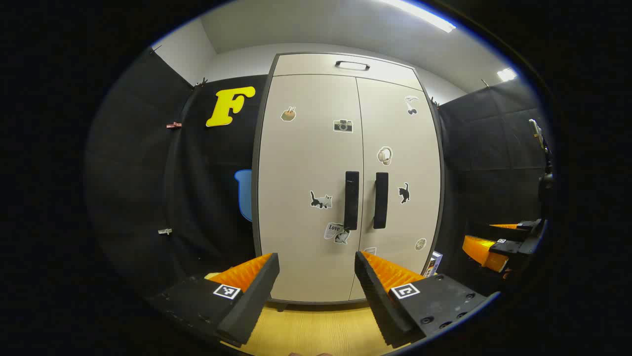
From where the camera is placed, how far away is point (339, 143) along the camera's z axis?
361mm

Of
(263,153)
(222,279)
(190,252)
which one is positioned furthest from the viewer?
(190,252)

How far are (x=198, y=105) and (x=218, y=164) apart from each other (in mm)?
501

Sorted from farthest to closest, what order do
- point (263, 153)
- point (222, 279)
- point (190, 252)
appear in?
point (190, 252)
point (263, 153)
point (222, 279)

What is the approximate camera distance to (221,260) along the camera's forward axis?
69.9 cm

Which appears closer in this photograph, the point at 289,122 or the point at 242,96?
the point at 289,122

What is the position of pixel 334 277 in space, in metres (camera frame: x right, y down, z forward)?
(0.055, 0.309, 0.364)

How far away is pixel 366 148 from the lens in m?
0.36

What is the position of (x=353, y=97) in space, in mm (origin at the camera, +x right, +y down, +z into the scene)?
(105, -254, 364)

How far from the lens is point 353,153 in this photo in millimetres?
361

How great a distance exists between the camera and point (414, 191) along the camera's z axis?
364 millimetres

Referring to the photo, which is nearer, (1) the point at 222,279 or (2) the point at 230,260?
(1) the point at 222,279

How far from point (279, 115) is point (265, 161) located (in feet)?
0.45

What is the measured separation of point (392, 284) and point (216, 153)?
33.83 inches

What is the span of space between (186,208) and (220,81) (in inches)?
35.83

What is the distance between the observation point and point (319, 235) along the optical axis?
1.186ft

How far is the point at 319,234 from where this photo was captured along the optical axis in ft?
1.19

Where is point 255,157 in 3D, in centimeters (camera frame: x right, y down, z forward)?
(-14.2, -6.2, 35.4)

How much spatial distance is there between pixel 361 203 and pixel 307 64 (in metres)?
0.49

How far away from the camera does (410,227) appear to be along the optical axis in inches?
14.35

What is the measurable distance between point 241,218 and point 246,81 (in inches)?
34.46

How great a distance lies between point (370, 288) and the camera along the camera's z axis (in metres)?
0.09
